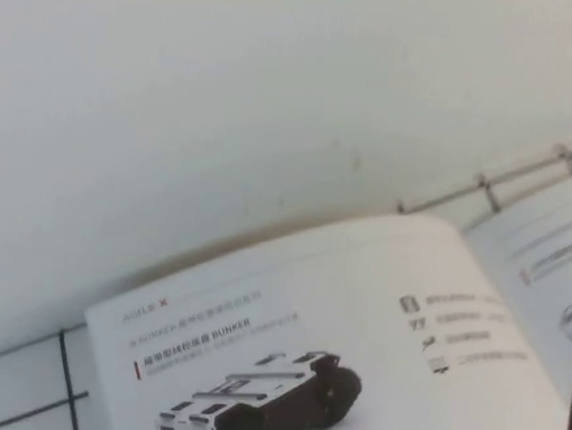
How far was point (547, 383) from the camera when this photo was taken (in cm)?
37.4

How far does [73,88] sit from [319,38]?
10.0 centimetres

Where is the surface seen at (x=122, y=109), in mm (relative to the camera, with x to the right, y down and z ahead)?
(-67, -43, 326)

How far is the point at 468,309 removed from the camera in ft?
1.270

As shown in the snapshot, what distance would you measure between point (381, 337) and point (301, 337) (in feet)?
0.125

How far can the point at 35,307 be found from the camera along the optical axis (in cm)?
42.2

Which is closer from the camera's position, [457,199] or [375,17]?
[375,17]

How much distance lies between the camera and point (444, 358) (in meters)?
0.359

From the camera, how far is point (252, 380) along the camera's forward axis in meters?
0.361

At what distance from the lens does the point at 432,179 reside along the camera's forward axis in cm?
44.1

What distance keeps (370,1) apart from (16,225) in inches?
7.35

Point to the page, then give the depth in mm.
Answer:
[298,330], 373 mm

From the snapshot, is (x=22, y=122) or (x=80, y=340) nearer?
(x=22, y=122)

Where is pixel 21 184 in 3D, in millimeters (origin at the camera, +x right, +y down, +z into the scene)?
(-113, -13, 346)

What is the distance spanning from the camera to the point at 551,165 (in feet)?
1.505

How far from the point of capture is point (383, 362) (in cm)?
35.9

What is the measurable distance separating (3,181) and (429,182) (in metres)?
0.224
